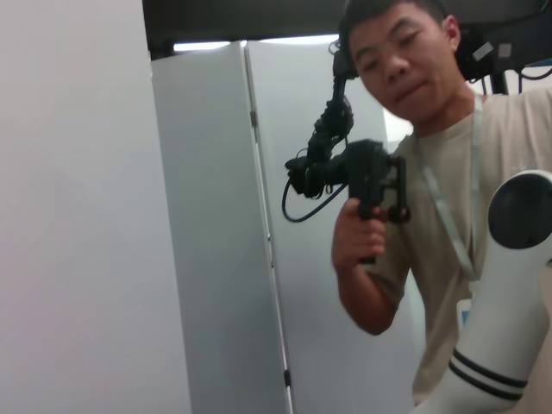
What distance separates the person at 431,172 from the camera? Use a full sentence.
=> Seen from the camera, the person at 431,172 lies at a depth of 85.2 cm.
What distance separates the spot at pixel 32,122 from the camera? Use a full sentence.
=> Seen from the camera, the spot at pixel 32,122 lies at a depth of 76.7 cm.
What distance separates the spot at pixel 316,340 from the camera? Use a full sentence.
=> Seen from the camera, the spot at pixel 316,340 lies at a depth of 132.7 cm.
What distance separates the spot at pixel 504,63 from the camera? Use a full sentence.
=> Seen from the camera, the spot at pixel 504,63 lies at a depth of 116.9 cm.
What distance separates the spot at pixel 304,25 from the camera? Use a full sentence.
=> Seen from the camera, the spot at pixel 304,25 lies at a depth of 506.1 cm.
What distance separates the spot at pixel 463,361 from the camera? Use a full sentence.
=> Seen from the camera, the spot at pixel 463,361 lies at a depth of 51.0 cm.
how far is it the spot at pixel 463,361 to the person at 431,172
Reply in plain English.
=> Straight-line distance, the spot at pixel 463,361 to the person at 431,172: 40.6 cm.
Estimate depth: the spot at pixel 117,387. Use a full sentence.
=> The scene depth at the spot at pixel 117,387 is 75.6 cm.
